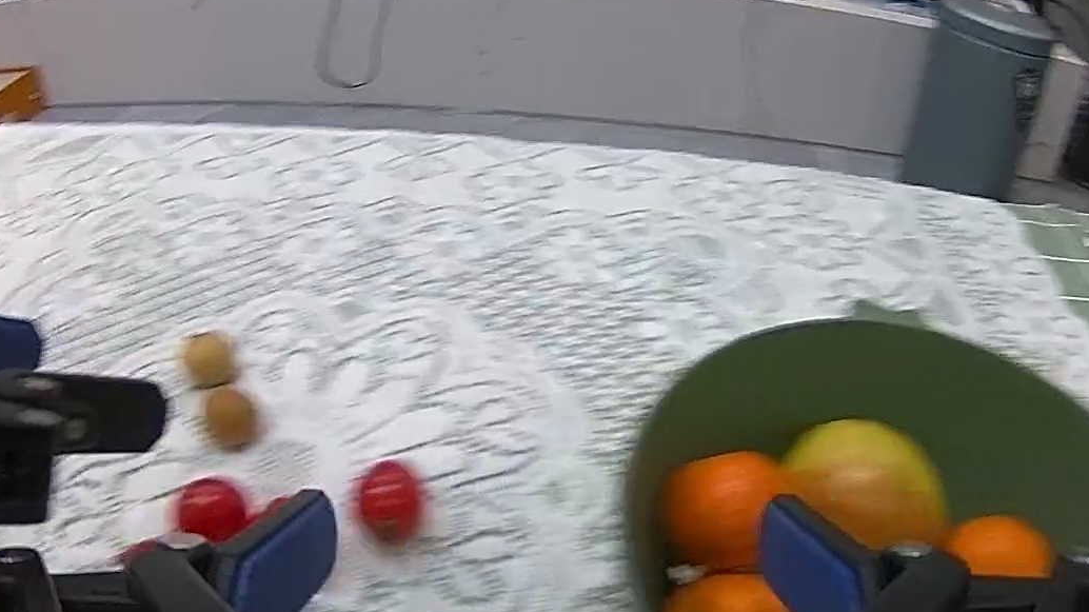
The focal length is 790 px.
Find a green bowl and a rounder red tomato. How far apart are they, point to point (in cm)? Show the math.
Green bowl: at (1009, 441), depth ~ 26.2 cm
Rounder red tomato: at (389, 493), depth ~ 27.8 cm
Offset across the image ~ 23.4 cm
Depth offset = 27.8 - 26.2 = 1.6 cm
Distance = sqrt(offset across the image**2 + depth offset**2) = sqrt(23.4**2 + 1.6**2) = 23.5 cm
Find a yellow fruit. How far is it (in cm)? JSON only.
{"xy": [863, 474], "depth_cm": 24.8}
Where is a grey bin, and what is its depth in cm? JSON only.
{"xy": [985, 71], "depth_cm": 121.4}
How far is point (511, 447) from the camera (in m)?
0.333
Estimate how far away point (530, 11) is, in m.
1.487
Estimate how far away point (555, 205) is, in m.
0.499
